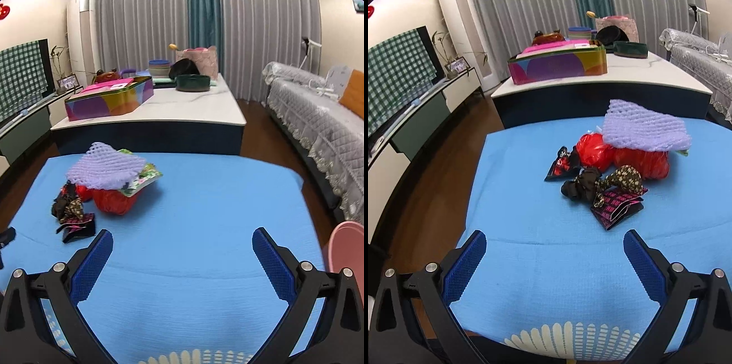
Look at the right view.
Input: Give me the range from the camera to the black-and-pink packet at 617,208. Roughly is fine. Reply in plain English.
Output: 20 centimetres or so.
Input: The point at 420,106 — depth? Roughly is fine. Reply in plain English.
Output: It's 87 centimetres away.
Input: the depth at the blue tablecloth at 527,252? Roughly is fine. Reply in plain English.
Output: I'd say 23 centimetres.
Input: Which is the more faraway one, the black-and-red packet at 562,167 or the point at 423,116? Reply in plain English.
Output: The point at 423,116 is more distant.
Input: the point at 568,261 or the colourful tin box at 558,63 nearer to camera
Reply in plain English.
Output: The point at 568,261 is nearer.
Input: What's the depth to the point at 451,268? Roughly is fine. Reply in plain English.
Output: About 6 centimetres.
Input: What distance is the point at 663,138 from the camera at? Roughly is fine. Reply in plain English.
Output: Its depth is about 20 centimetres.
